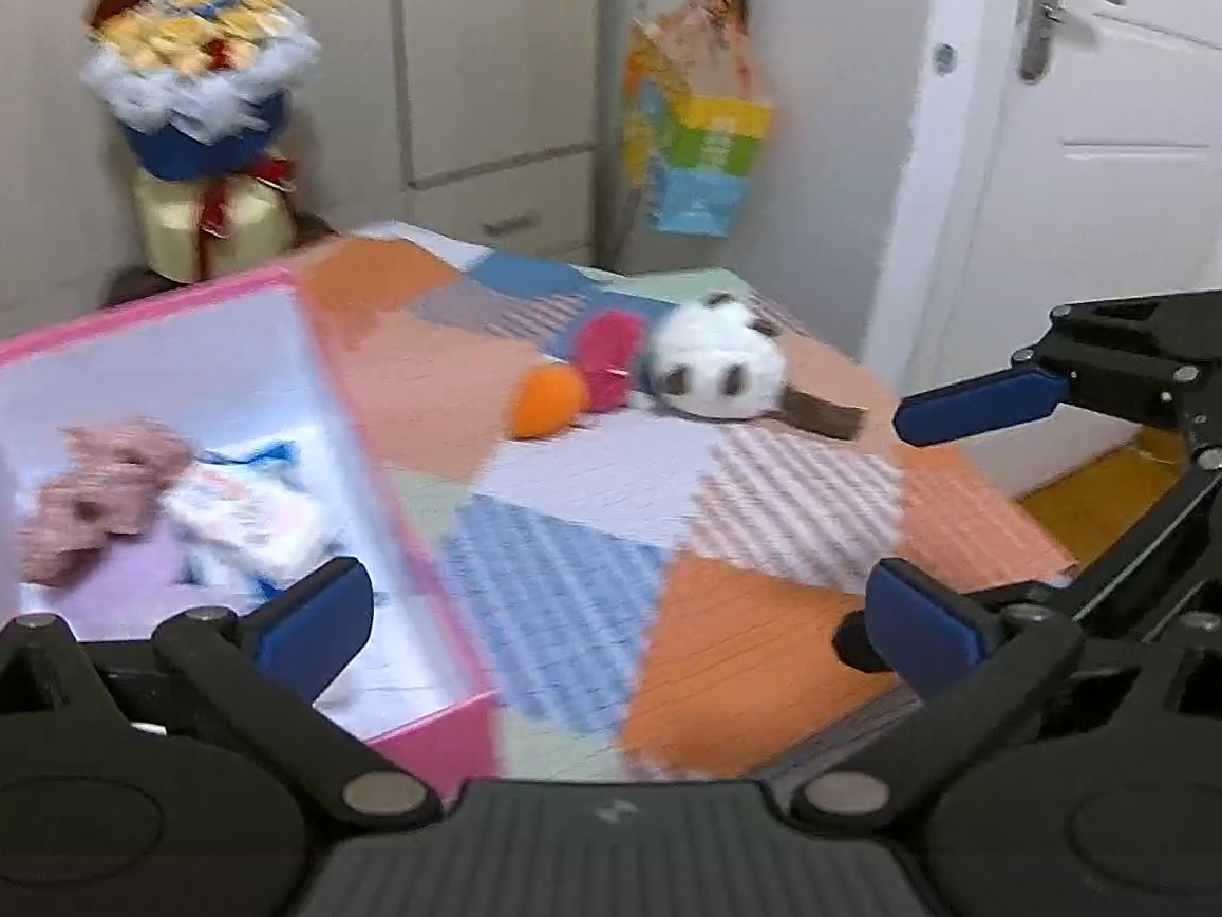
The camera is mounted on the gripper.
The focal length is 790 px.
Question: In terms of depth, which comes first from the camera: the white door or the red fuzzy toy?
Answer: It looks like the red fuzzy toy is nearer.

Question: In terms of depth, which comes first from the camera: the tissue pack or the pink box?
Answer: It looks like the pink box is nearer.

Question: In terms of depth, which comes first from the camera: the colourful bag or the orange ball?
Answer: It looks like the orange ball is nearer.

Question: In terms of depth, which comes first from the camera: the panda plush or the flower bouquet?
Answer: It looks like the panda plush is nearer.

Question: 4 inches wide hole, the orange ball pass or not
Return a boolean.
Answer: True

